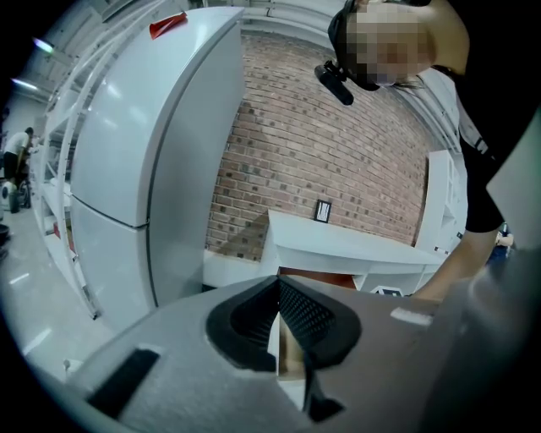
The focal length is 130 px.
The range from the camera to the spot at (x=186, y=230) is 19.3 inches.
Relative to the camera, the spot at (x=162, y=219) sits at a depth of 12.7 inches.
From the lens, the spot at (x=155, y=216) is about 11.3 inches away.
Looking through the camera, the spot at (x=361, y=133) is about 32.6 inches away.
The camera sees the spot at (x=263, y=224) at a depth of 33.6 inches.
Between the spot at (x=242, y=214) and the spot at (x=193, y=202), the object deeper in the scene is the spot at (x=242, y=214).
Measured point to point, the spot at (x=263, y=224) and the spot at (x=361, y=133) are 42.7 inches apart.
